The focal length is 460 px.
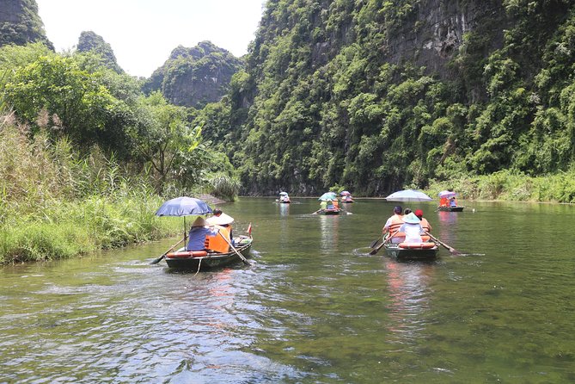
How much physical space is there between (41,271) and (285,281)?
621 cm

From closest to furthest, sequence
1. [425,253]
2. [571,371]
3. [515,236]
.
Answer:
1. [571,371]
2. [425,253]
3. [515,236]

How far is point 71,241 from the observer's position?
45.5 ft

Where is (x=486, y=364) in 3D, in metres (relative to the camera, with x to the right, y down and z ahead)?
(2.40, 2.09, 5.63)

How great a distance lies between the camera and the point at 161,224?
18.7 meters

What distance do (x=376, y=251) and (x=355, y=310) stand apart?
252 inches

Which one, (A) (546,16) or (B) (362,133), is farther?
(B) (362,133)

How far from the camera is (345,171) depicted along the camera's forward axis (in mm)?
73938

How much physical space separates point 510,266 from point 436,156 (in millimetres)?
48160

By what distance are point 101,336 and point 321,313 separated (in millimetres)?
3499

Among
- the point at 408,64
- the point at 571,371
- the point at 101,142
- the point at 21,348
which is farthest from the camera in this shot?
the point at 408,64

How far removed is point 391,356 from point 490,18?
60.7 metres

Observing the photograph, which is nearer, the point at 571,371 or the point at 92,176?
the point at 571,371

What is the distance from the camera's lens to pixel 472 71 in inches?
2218

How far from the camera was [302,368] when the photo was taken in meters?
5.66

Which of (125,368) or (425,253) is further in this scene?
(425,253)

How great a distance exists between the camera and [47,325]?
7.45 meters

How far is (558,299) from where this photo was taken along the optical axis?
28.1 feet

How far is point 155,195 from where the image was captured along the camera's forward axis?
822 inches

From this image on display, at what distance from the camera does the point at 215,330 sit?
7.22 metres

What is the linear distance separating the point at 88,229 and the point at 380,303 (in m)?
10.2

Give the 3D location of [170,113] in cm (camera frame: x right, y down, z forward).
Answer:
(-820, -551, 3259)

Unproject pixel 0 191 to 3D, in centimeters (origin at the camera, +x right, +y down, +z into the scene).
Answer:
(-808, -1, 1308)
